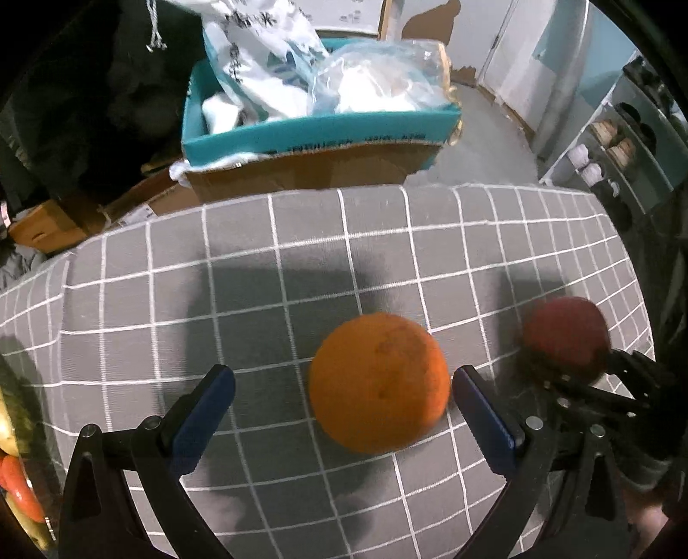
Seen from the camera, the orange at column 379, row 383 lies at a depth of 9.0 centimetres.
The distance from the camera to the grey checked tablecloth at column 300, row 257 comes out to 14.9 centimetres.
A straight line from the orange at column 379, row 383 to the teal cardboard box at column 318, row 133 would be 26.4 centimetres long.
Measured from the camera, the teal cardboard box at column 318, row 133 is 25.2 centimetres away.
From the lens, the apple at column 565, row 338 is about 11.7 centimetres away.
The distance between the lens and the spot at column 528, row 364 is 14.4 centimetres.
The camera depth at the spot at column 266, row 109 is 26.0 centimetres.
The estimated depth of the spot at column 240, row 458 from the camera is 11.4 centimetres.
